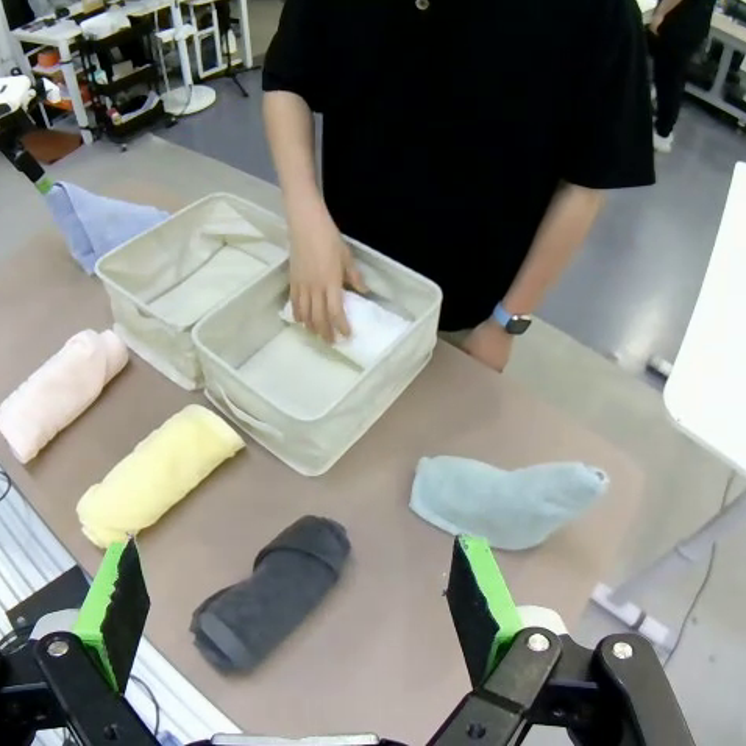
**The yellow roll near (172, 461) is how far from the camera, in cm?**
67.6 cm.

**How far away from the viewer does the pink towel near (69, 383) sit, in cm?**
76.1 cm.

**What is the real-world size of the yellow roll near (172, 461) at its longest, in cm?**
22.4 cm.

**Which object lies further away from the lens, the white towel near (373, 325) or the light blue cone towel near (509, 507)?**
The white towel.

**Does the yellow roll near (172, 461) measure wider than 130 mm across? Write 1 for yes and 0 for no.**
0

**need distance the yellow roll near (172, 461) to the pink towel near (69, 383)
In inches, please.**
8.5 in.

